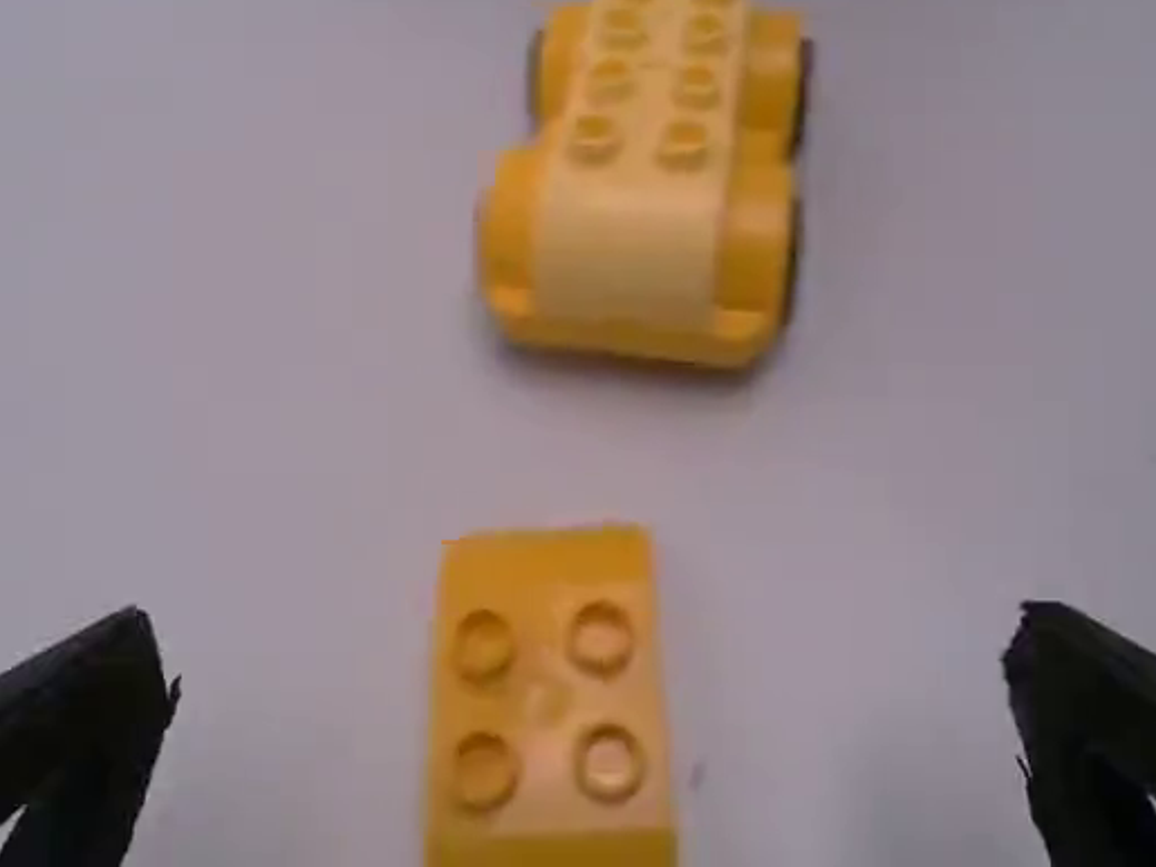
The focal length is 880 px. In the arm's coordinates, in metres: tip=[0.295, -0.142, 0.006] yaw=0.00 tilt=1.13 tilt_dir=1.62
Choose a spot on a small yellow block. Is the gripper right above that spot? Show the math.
Small yellow block: pixel (547, 700)
Where the gripper would land: (613, 721)
Gap right in the image ≈ -0.009 m
Gap up in the image ≈ 0.003 m
Image right, in the arm's axes = (cos(yaw), sin(yaw)) = (cos(0.00), sin(0.00)) = (1.000, 0.000)
Image up, in the arm's axes = (-sin(yaw), cos(yaw)) = (0.000, 1.000)
Move = gap right × image right + gap up × image up = -0.009 × (1.000, 0.000) + 0.003 × (0.000, 1.000) = (-0.009, 0.003) m
New position = tip + move = (0.295, -0.142) + (-0.009, 0.003) = (0.286, -0.139) m
Length of the move = √((-0.009)² + 0.003²) = 0.009 m
Lined up (within 0.02 m)? 0.009 < 0.02, so yes
